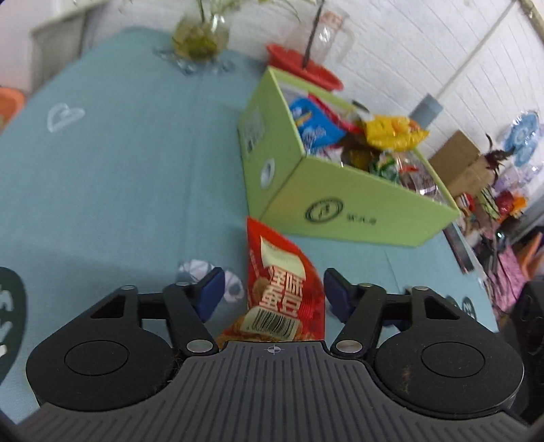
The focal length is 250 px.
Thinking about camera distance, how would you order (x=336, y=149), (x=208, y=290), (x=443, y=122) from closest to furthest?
(x=208, y=290)
(x=336, y=149)
(x=443, y=122)

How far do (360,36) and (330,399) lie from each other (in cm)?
70.2

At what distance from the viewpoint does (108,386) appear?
0.04 m

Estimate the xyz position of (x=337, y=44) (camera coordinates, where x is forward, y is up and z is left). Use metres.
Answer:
(0.454, 0.370, -0.133)

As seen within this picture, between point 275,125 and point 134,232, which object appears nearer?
point 134,232

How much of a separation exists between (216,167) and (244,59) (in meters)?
0.40

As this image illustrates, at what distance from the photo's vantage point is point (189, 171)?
0.748 ft

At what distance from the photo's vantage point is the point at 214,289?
118 mm

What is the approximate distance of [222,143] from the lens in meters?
0.28

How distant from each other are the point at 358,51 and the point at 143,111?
0.56 metres

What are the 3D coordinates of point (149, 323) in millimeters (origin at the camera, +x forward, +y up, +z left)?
(129, -66, 77)

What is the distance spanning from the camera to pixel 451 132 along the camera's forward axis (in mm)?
781

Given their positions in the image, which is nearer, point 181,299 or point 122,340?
point 122,340

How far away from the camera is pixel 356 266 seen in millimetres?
260

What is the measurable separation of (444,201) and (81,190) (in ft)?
1.43

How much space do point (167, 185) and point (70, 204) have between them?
8.9 cm

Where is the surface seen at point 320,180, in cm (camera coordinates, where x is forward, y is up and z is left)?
(18.5, 2.5, -3.2)

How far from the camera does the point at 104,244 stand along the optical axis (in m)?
0.15

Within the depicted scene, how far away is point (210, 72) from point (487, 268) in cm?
104.7

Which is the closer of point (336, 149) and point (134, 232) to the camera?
point (134, 232)

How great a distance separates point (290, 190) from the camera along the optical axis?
0.617ft

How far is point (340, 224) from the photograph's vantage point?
0.799 feet

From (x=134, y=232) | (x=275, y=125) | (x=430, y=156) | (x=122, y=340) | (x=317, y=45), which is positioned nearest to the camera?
(x=122, y=340)
